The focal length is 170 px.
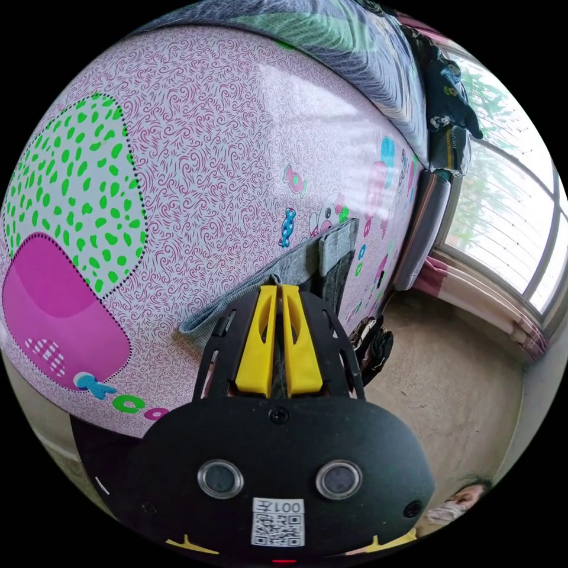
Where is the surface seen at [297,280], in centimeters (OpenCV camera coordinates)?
(1.6, -1.2, 23.2)

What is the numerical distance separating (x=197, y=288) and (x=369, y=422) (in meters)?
0.149

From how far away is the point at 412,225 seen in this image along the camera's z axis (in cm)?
91.8

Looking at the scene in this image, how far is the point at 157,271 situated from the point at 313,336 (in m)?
0.117

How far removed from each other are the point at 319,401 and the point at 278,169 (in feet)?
0.579

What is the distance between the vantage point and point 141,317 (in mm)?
103

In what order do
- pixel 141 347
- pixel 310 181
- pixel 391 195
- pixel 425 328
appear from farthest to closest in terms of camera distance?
pixel 425 328 → pixel 391 195 → pixel 310 181 → pixel 141 347

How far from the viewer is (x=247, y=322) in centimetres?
9.1

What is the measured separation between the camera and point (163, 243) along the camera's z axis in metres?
0.097

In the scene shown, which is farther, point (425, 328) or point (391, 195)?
point (425, 328)

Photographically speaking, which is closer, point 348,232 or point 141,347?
point 141,347

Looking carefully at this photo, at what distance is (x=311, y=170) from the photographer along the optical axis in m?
0.163

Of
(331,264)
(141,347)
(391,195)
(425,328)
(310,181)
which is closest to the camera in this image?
(141,347)

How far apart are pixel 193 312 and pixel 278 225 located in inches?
4.83

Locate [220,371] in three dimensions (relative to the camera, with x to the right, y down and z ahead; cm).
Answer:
(-2.9, 3.6, 6.5)

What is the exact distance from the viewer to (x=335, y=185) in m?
0.206

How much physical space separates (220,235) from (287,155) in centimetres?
10.1

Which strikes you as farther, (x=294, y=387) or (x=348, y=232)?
(x=348, y=232)

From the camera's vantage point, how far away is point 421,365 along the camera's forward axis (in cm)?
100.6

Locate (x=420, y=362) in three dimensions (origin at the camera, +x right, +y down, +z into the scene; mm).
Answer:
(1097, 596, 1021)

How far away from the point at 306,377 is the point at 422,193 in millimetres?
1326

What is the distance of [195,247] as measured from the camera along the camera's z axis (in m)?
0.118

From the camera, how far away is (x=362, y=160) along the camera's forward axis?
0.223 meters
